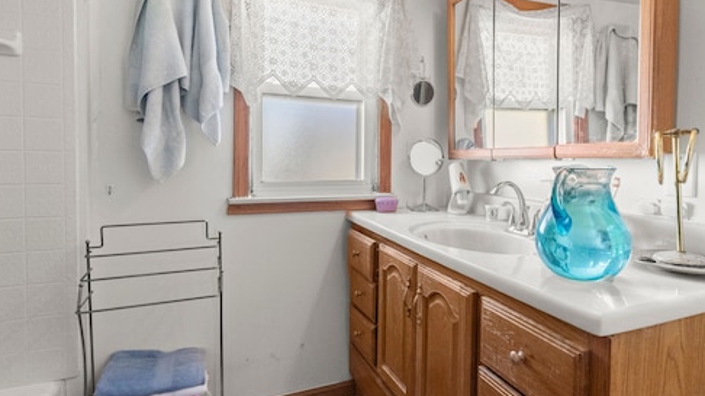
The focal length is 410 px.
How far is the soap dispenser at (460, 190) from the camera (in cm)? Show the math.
Opposite edges: (460, 161), (459, 214)
Actual span ≈ 25.1 cm
Apparent span = sqrt((460 - 459)^2 + (214 - 161)^2) = 53 px
Depth = focal length * actual span / apparent span = 410 * 25.1 / 53 = 194.2 cm
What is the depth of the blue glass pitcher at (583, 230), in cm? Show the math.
Opposite edges: (583, 166), (583, 281)
Actual span ≈ 25.6 cm
Apparent span = 281 - 166 = 115 px
Depth = focal length * actual span / apparent span = 410 * 25.6 / 115 = 91.3 cm
